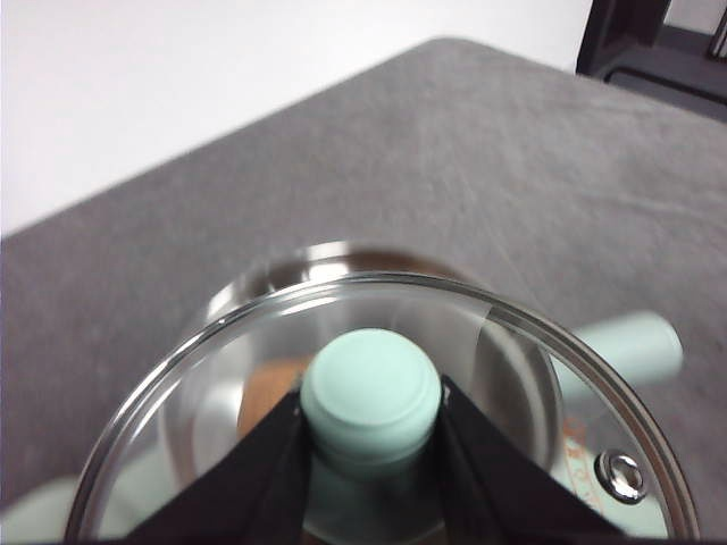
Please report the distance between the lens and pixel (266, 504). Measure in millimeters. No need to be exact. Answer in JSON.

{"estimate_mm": 79}

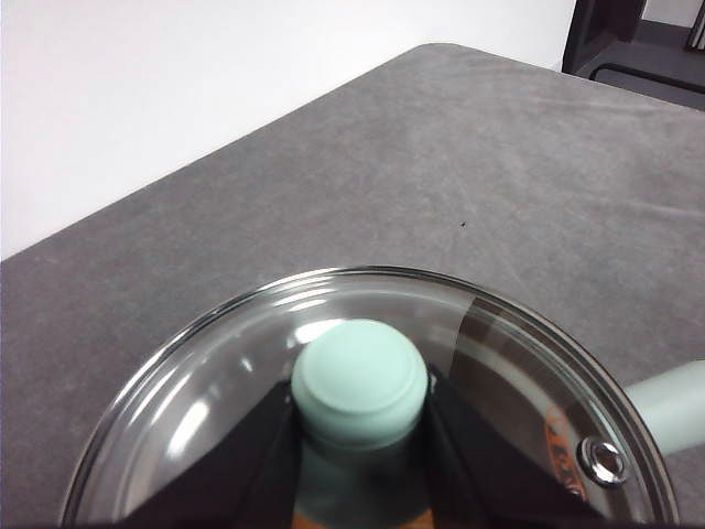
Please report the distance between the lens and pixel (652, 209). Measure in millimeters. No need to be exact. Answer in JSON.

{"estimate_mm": 474}

